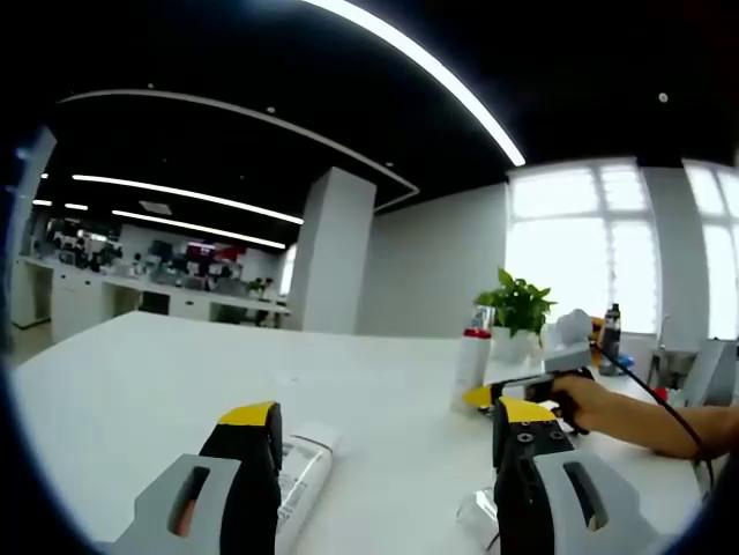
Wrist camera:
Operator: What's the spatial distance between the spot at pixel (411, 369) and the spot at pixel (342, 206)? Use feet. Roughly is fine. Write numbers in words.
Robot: nine feet
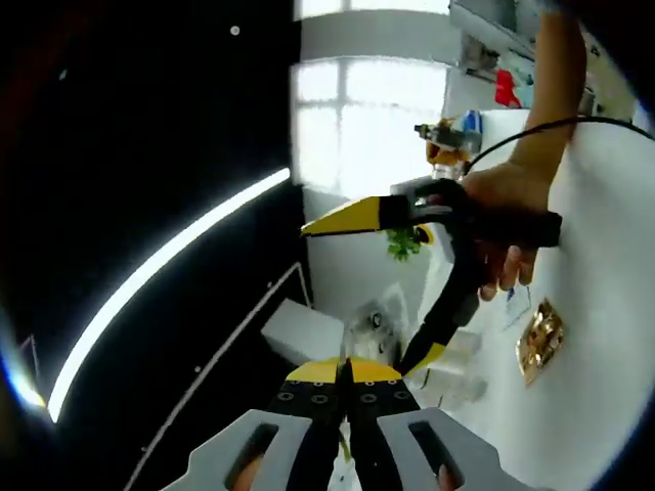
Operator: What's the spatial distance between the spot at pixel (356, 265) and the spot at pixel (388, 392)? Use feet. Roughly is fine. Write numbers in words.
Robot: ten feet
